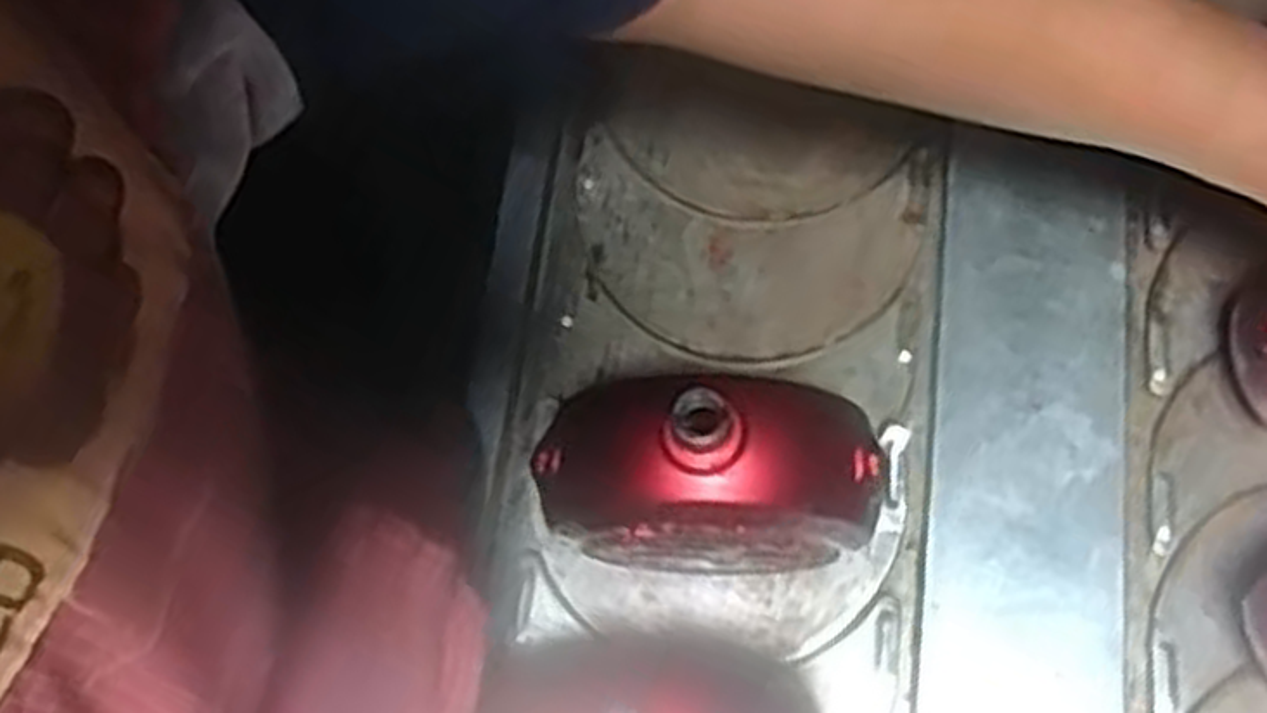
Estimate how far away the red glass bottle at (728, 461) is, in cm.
54.4
